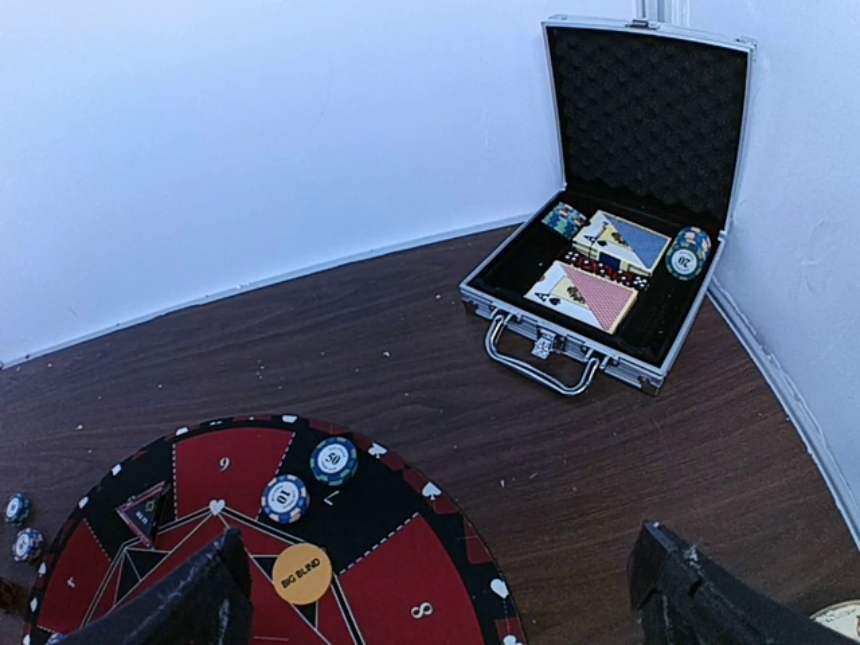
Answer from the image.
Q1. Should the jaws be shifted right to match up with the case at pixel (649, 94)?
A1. yep

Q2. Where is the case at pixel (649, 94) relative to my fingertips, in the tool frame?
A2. right 20.3 cm / up 13.6 cm / forward 36.5 cm

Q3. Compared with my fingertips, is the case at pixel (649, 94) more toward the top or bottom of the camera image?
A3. top

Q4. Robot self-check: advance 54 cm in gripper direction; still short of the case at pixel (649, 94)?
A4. nope

